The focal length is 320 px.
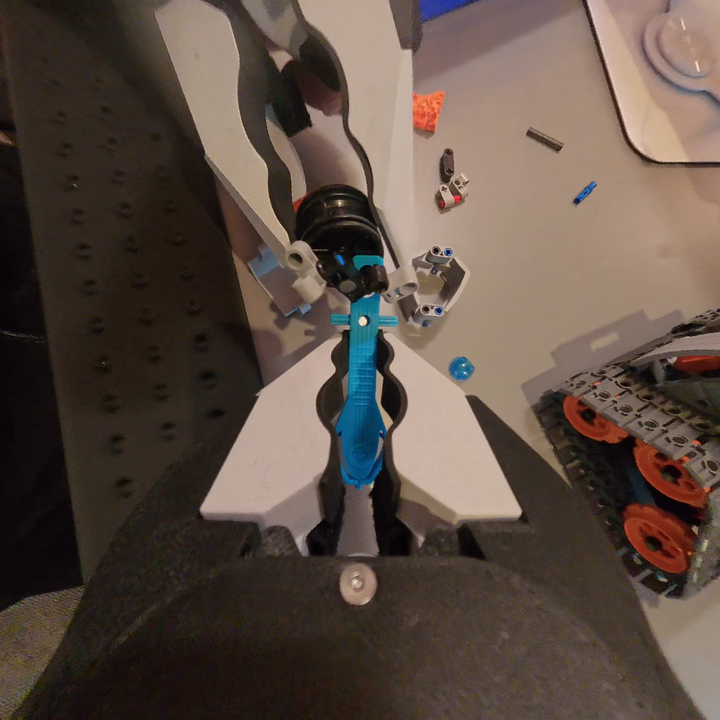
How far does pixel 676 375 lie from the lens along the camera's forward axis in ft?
0.606

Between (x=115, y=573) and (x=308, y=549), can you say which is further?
(x=308, y=549)

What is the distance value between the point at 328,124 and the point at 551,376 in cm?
24.4

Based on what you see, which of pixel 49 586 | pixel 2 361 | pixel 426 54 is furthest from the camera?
pixel 426 54

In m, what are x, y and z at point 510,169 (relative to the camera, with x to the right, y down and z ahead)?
(0.120, -0.151, 0.254)

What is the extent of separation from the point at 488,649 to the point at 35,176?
0.280 m

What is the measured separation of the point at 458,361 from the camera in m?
0.210

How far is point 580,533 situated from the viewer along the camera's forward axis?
0.059m

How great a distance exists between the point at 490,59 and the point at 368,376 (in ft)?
1.036

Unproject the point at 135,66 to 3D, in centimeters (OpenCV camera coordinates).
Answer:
(-14.0, -18.3, 20.3)

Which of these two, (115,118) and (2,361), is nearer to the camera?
(2,361)

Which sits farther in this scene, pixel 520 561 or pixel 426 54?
pixel 426 54

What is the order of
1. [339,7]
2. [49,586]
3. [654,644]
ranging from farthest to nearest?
1. [49,586]
2. [339,7]
3. [654,644]

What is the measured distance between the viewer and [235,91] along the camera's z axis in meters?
0.109

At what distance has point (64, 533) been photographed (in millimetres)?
205

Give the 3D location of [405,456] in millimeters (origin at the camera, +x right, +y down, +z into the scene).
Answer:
(11, 23, 75)

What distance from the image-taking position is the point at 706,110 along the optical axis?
0.292m

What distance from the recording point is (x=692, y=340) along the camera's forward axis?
0.520 ft

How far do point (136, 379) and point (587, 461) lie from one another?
0.273m

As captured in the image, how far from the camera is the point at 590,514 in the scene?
0.063 m

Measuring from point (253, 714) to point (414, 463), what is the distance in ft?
0.156

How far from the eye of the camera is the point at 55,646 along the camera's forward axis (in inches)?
29.12

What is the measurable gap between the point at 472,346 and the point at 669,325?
6.46 inches
